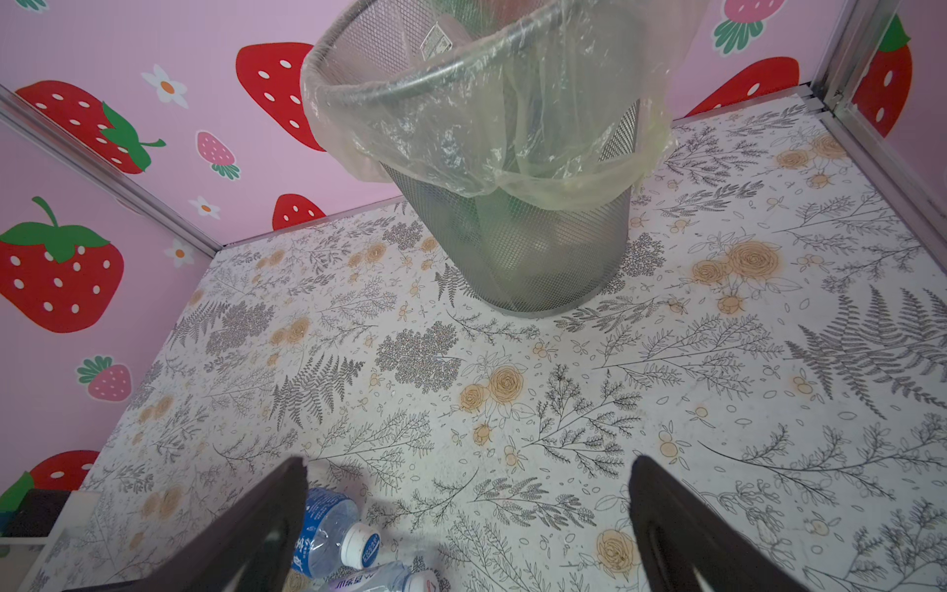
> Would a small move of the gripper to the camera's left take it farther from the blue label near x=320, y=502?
no
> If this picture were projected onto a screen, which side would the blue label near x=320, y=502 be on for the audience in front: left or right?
left
